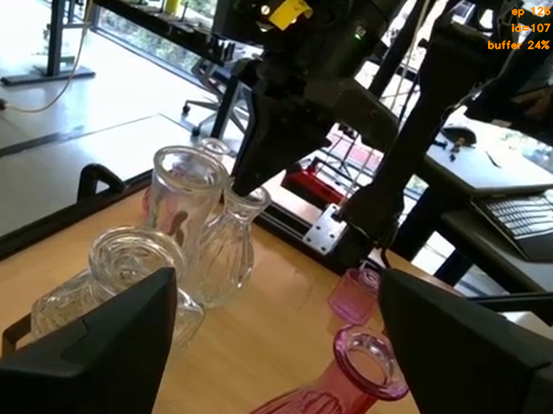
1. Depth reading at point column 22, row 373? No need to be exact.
Estimated at 4 cm.
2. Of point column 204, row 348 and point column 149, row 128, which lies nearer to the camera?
Point column 204, row 348, it seems.
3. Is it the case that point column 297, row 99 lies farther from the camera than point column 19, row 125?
no
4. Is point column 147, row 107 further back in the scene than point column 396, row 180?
yes
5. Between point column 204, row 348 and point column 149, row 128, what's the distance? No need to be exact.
approx 232 cm
